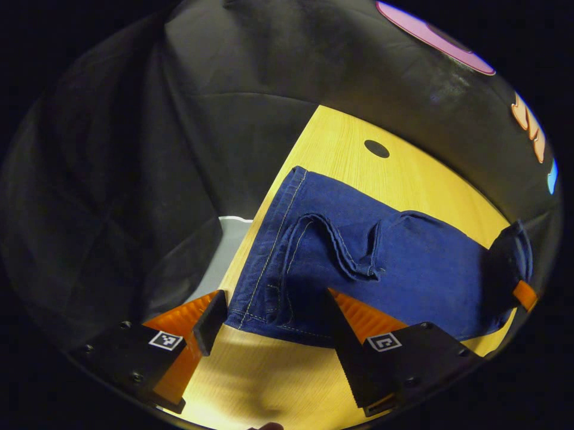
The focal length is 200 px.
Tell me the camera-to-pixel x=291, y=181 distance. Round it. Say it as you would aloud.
eight inches
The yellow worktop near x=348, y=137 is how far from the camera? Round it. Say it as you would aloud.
twelve inches
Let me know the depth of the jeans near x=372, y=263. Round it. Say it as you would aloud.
six inches
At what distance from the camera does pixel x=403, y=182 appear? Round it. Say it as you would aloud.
eleven inches
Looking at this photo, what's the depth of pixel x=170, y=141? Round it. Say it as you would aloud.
sixteen inches
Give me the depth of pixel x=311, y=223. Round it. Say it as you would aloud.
seven inches
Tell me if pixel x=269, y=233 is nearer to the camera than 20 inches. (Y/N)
Y
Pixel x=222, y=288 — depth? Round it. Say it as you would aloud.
five inches
